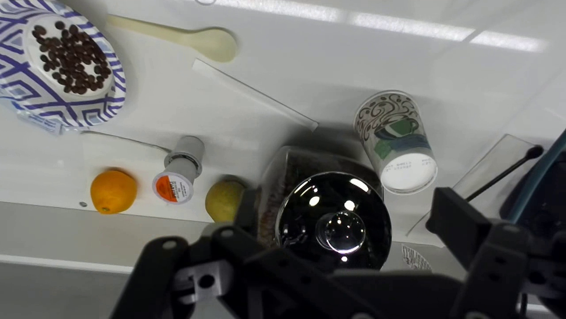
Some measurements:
Question: what is distance of the surface at (384, 105) to the camera
Answer in centimetres. Round it.
Answer: Estimated at 40 cm.

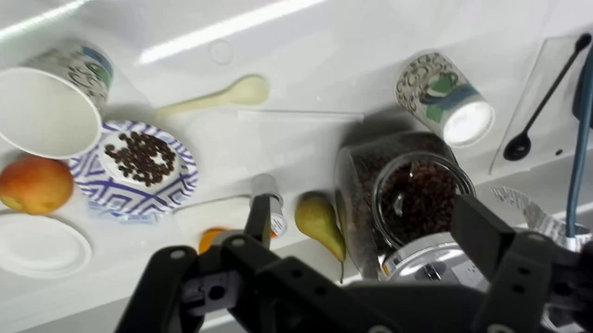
Question: what is distance of the surface at (497, 38) to the camera
Answer in centimetres. Round it.
Answer: Estimated at 44 cm.

